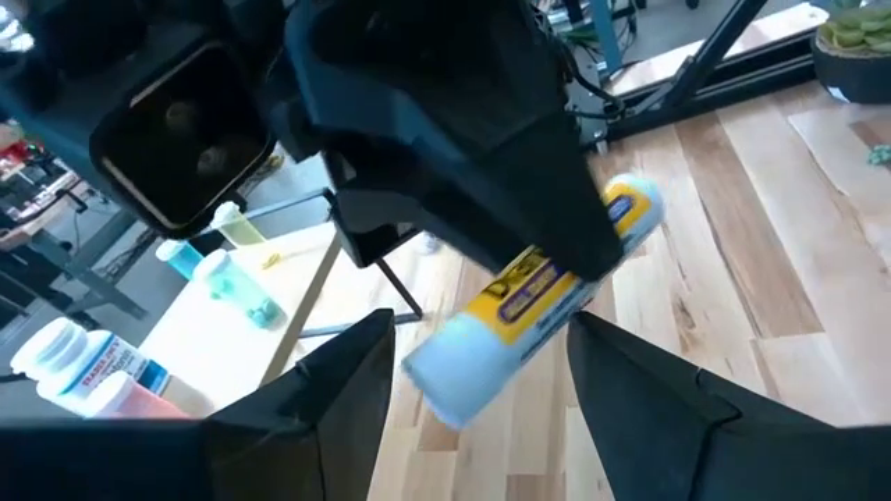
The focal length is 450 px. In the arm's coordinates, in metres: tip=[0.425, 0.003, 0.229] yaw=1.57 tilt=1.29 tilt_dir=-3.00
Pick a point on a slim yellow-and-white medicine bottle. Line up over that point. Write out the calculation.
Slim yellow-and-white medicine bottle: at (529, 301)
Where the gripper would land: (490, 332)
Gap right in the image ≈ 0.012 m
Gap up in the image ≈ 0.000 m
Image right, in the arm's axes = (cos(yaw), sin(yaw)) = (cos(1.57), sin(1.57)) = (0.001, 1.000)
Image up, in the arm's axes = (-sin(yaw), cos(yaw)) = (-1.000, 0.001)
Move = gap right * image right + gap up * image up = 0.012 * (0.001, 1.000) + 0.000 * (-1.000, 0.001) = (0.000, 0.012) m
Target = tip + move = (0.425, 0.003) + (0.000, 0.012) = (0.425, 0.015) m
Distance to move = sqrt(0.000^2 + 0.012^2) = 0.012 m
Lined up before the move (within 0.02 m)? 0.012 < 0.02, so yes
